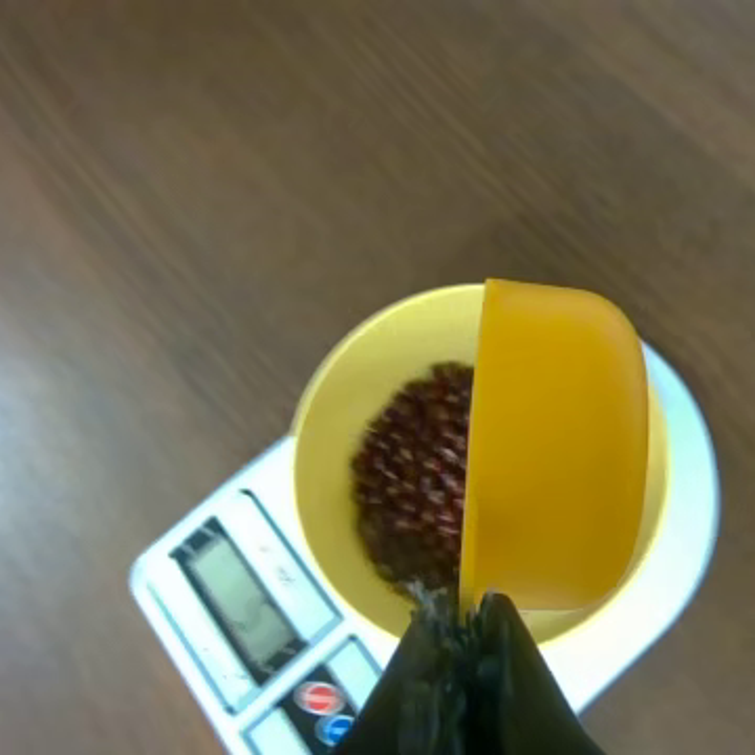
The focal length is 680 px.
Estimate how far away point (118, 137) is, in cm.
37.7
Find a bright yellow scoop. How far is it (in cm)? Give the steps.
Pixel: (554, 493)
Edges: (547, 608), (568, 290)
Size in pixels = √((568 - 547)² + (608 - 290)²) = 319 px
True size ≈ 5.5 cm
Depth = focal length × true size / size in pixels = 680 × 5.5 / 319 = 11.7 cm
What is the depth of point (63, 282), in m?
0.344
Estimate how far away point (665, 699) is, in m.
0.261
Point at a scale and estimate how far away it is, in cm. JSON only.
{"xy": [279, 657], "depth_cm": 25.6}
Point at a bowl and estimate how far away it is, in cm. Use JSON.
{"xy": [420, 334], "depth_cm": 24.6}
